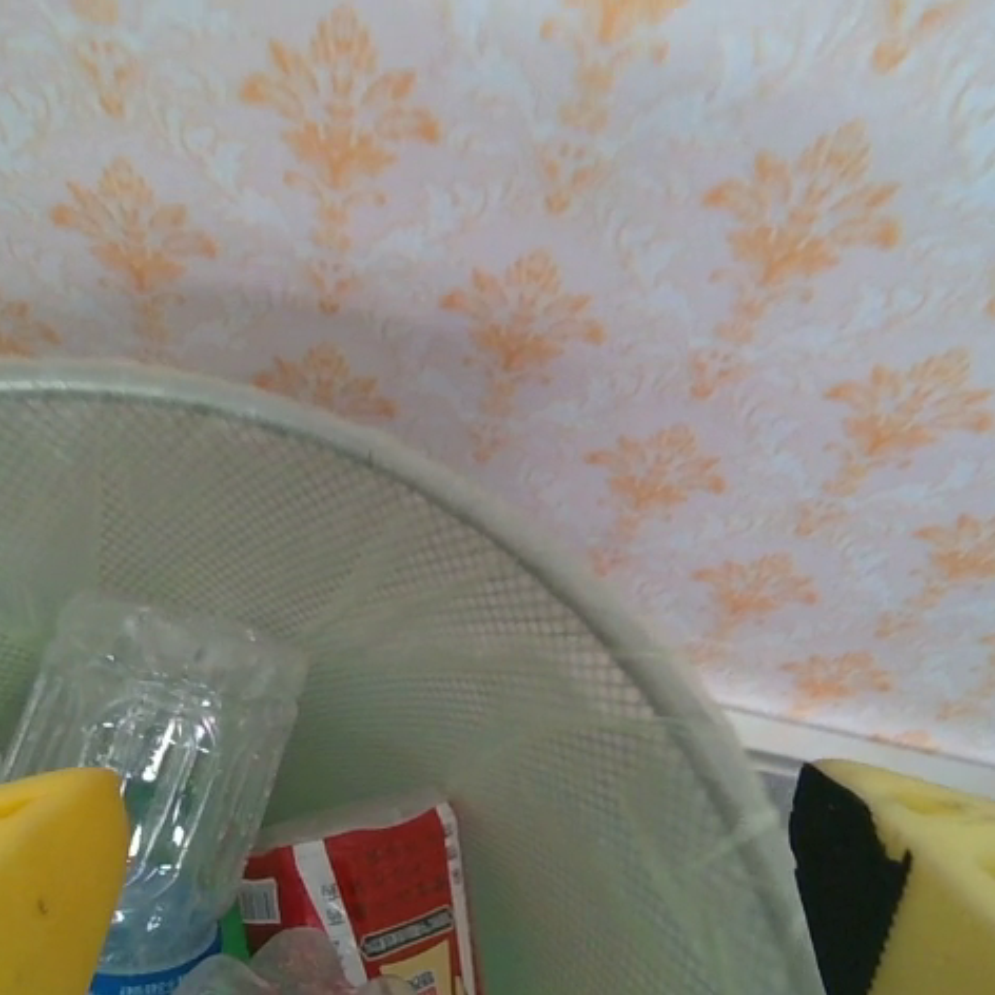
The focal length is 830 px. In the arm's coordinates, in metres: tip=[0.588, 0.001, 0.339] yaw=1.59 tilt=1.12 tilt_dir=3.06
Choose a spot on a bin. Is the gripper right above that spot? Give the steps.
Bin: pixel (410, 498)
Going straight down, the gripper lands at: (353, 979)
Error right in the picture ≈ -0.001 m
Error up in the picture ≈ 0.077 m
Picture right, in the arm's axes = (cos(yaw), sin(yaw)) = (cos(1.59), sin(1.59)) = (-0.019, 1.000)
Picture up, in the arm's axes = (-sin(yaw), cos(yaw)) = (-1.000, -0.019)
Move = error right × picture right + error up × picture up = -0.001 × (-0.019, 1.000) + 0.077 × (-1.000, -0.019) = (-0.077, -0.002) m
Target = tip + move = (0.588, 0.001) + (-0.077, -0.002) = (0.511, -0.001) m
Length of the move = √((-0.077)² + (-0.002)²) = 0.077 m
Lined up (within 0.02 m)? 0.077 ≥ 0.02, so no
